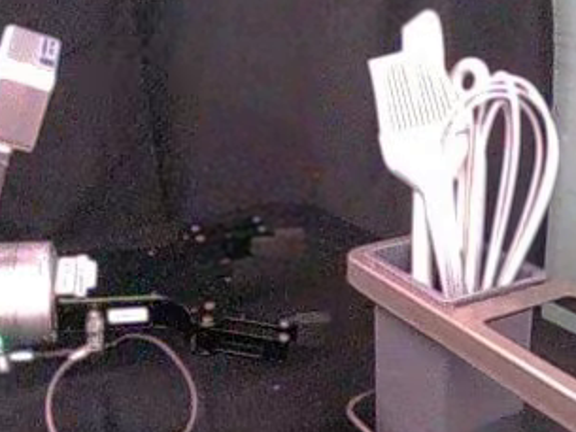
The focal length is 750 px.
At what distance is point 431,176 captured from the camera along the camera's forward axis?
29.7 centimetres

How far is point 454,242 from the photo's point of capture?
0.998 ft

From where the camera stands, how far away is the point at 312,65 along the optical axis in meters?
0.897

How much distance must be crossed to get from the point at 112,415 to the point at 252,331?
155mm

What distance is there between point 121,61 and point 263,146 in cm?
19.6

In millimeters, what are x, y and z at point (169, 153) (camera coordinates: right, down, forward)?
(-137, -71, 873)

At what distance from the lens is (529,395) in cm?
23.1

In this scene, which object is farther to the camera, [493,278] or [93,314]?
[93,314]

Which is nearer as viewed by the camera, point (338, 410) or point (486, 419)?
point (486, 419)

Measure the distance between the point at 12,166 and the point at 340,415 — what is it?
492mm

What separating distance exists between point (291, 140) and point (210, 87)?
0.395 ft

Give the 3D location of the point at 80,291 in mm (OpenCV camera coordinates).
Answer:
(-113, 42, 409)

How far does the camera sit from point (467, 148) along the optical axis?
0.971ft

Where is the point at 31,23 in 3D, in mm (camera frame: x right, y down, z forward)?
(-261, -196, 776)

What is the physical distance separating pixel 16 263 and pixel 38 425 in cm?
15.6

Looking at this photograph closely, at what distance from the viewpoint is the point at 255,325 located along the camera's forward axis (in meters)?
0.412

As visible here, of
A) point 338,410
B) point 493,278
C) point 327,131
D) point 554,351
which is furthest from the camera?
point 327,131

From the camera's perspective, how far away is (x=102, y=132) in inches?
32.37

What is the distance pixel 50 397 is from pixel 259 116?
0.459m

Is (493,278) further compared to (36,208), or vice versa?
(36,208)

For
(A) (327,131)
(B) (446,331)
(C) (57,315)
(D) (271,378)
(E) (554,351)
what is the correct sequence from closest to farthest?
(B) (446,331) → (C) (57,315) → (D) (271,378) → (E) (554,351) → (A) (327,131)

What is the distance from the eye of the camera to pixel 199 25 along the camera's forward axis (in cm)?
84.1

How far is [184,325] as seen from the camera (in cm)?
41.5
